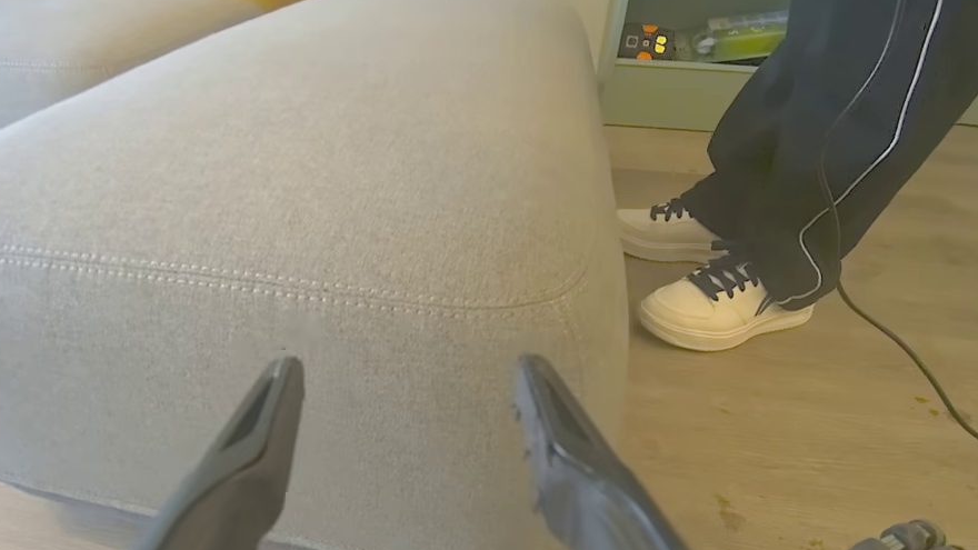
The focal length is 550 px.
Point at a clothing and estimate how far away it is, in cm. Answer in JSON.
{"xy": [840, 116], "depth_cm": 56.1}
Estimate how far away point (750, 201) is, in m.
0.737
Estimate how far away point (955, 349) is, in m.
0.761
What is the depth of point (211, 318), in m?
0.307
